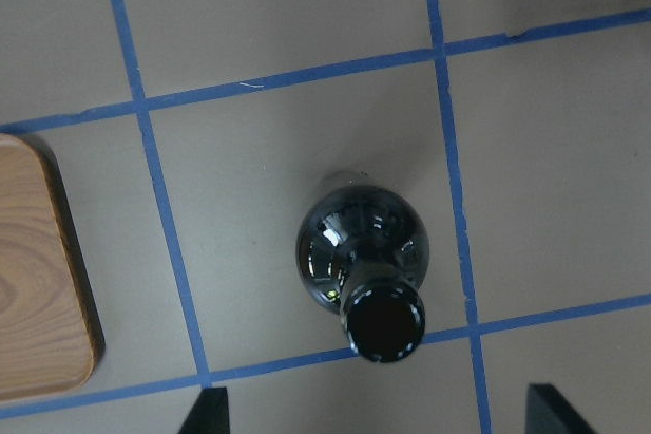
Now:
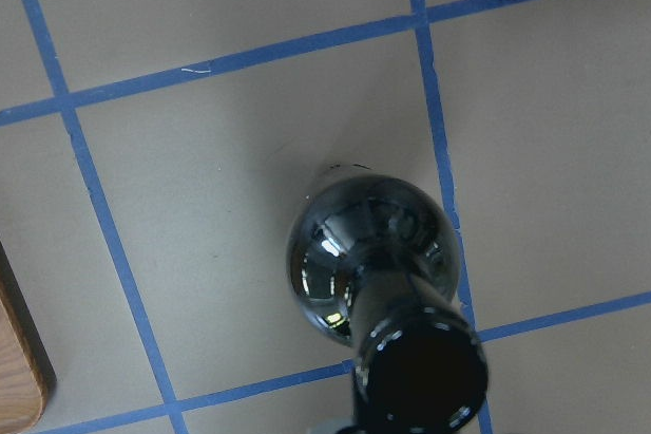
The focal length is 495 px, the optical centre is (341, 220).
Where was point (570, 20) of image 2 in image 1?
[564, 59]
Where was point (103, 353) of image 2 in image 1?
[150, 324]
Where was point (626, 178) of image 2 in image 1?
[611, 195]
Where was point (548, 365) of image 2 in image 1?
[540, 360]
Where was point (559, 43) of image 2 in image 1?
[555, 78]
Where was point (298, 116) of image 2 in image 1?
[333, 127]
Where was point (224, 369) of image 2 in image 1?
[253, 345]
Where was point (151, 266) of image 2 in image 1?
[198, 249]
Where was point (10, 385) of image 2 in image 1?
[65, 348]
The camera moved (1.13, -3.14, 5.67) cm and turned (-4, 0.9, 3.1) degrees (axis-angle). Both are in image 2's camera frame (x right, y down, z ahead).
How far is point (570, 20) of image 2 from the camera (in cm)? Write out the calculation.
Match in image 1: (564, 59)
Lens distortion: small
Without the rotation = (564, 59) rotated by (4, -0.9, -3.1) degrees = (550, 9)
Shift in x = 550 - 570 = -20 px
Pixels from centre = 550 - 341 = 209 px
Depth = (focal length × move right - pixels from centre × move ahead) / shift = (495 × 1.13 - 209 × 5.67) / (-20) = (559.35 - 1185.03) / (-20) = -625.68 / (-20) = 31.3 cm
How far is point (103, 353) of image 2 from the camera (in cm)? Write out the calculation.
Match in image 1: (150, 324)
Lens distortion: small
Without the rotation = (150, 324) rotated by (4, -0.9, -3.1) degrees = (148, 299)
Shift in y = 299 - 353 = -54 px
Pixels from centre = 299 - 220 = 79 px
Depth = (focal length × move down - pixels from centre × move ahead) / shift = (495 × (-3.14) - 79 × 5.67) / (-54) = (-1554.3 - 447.93) / (-54) = -2002.23 / (-54) = 37.1 cm
